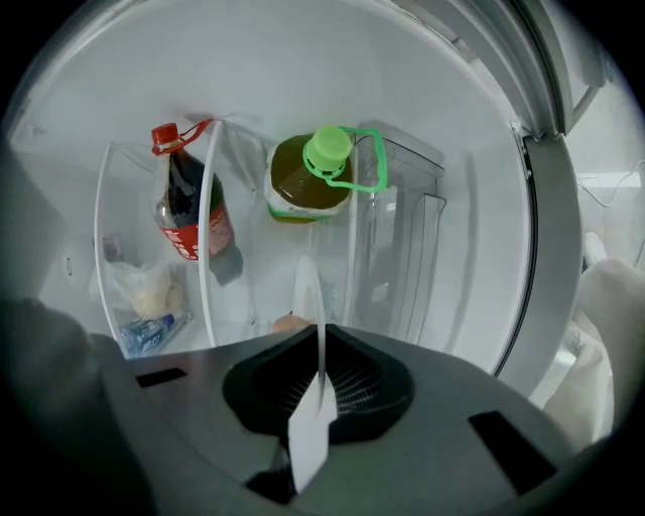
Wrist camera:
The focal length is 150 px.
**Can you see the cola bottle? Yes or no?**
Yes

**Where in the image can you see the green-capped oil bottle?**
(314, 182)

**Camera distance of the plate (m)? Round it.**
The camera can't see the plate from here.

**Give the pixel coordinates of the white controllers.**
This photo doesn't show any white controllers.

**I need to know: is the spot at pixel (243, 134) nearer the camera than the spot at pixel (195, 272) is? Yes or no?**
Yes

